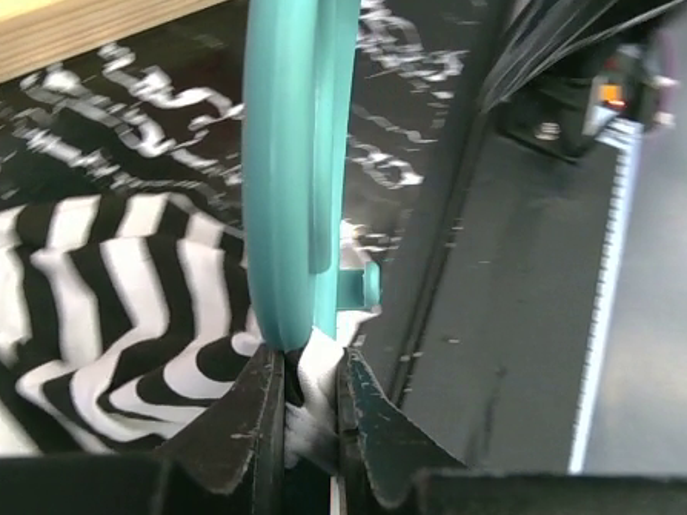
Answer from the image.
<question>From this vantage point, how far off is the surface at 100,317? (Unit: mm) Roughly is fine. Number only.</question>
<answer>294</answer>
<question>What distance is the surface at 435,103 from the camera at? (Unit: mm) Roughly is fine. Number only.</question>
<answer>474</answer>
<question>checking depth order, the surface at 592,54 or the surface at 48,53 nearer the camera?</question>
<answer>surface at 48,53</answer>
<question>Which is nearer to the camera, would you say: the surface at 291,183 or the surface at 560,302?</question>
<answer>surface at 291,183</answer>
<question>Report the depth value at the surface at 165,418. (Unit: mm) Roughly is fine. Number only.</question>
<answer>269</answer>
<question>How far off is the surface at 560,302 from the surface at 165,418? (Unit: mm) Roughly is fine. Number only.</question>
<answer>290</answer>
